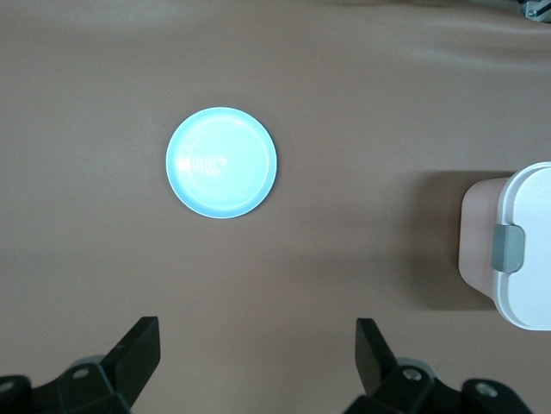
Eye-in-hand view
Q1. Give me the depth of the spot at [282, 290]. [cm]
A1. 60.0 cm.

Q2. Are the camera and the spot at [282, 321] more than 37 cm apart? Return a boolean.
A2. True

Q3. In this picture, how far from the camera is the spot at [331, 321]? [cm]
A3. 61.0 cm.

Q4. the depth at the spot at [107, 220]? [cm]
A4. 57.4 cm.

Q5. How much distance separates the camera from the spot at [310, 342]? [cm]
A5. 61.1 cm.

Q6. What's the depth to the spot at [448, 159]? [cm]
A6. 59.9 cm.

